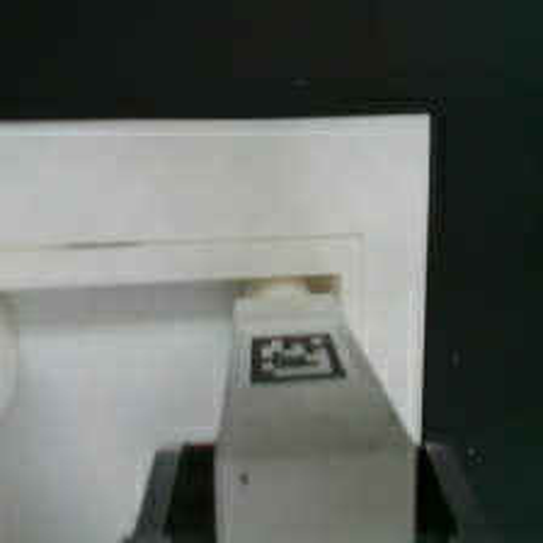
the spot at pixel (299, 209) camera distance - 118 mm
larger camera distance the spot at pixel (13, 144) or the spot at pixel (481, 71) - The spot at pixel (481, 71)
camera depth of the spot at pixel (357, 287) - 122 mm
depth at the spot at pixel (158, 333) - 146 mm
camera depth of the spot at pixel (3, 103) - 135 mm
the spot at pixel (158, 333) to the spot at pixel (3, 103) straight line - 71 mm
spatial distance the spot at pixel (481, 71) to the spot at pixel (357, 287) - 72 mm
